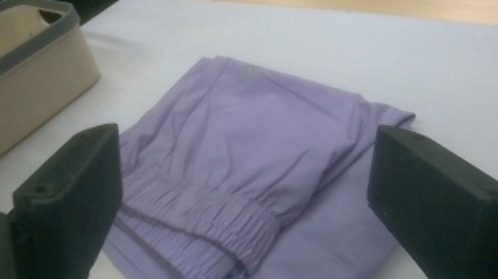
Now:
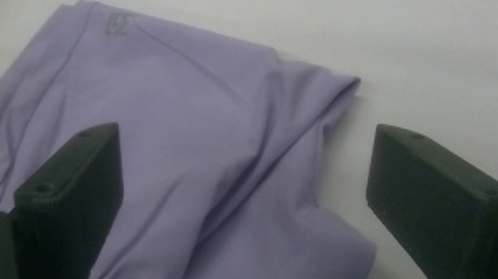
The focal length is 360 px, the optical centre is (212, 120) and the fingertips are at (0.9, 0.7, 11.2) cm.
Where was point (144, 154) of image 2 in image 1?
[270, 145]
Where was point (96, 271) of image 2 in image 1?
[255, 194]
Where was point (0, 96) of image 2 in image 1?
[166, 105]
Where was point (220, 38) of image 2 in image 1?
[323, 85]
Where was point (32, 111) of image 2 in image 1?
[187, 116]
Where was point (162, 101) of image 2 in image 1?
[281, 117]
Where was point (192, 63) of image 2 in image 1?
[303, 98]
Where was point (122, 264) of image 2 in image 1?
[272, 190]
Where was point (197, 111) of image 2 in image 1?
[307, 124]
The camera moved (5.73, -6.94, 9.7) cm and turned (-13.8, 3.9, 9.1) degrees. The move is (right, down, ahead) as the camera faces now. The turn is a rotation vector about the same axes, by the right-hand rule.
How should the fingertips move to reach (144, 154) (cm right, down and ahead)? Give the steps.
Match in image 1: (270, 145)
Lens distortion: small
Corrected for the turn = (270, 145) rotated by (13.8, -3.9, -9.1) degrees = (242, 50)
Parallax in y = 50 - 154 = -104 px
Pixels from centre = 50 - 120 = -70 px
Depth = (focal length * move down - pixels from centre * move ahead) / parallax = (360 * (-6.94) - (-70) * 9.7) / (-104) = (-2498.4 - (-679)) / (-104) = -1819.4 / (-104) = 17.5 cm
Right of the camera = (x - centre x) * depth / focal length = (144 - 212) * 17.5 / 360 = -3.3 cm
Down from the camera = (y - centre y) * depth / focal length = (154 - 120) * 17.5 / 360 = 1.7 cm
Offset = (right, down, depth) - fingertips = (-3.3, 1.7, 17.5) - (0.9, 0.7, 11.2) = (-4.2, 1.0, 6.3) cm
Between the fingers? no
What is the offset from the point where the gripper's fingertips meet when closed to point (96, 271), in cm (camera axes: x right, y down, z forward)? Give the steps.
Match in image 1: (255, 194)
Lens distortion: small
Corrected for the turn = (255, 194) rotated by (13.8, -3.9, -9.1) degrees = (234, 101)
Parallax in y = 101 - 271 = -170 px
Pixels from centre = 101 - 120 = -19 px
Depth = (focal length * move down - pixels from centre * move ahead) / parallax = (360 * (-6.94) - (-19) * 9.7) / (-170) = (-2498.4 - (-184.3)) / (-170) = -2314.1 / (-170) = 13.6 cm
Right of the camera = (x - centre x) * depth / focal length = (96 - 212) * 13.6 / 360 = -4.4 cm
Down from the camera = (y - centre y) * depth / focal length = (271 - 120) * 13.6 / 360 = 5.7 cm
Offset = (right, down, depth) - fingertips = (-4.4, 5.7, 13.6) - (0.9, 0.7, 11.2) = (-5.3, 5.0, 2.4) cm
Between the fingers? no
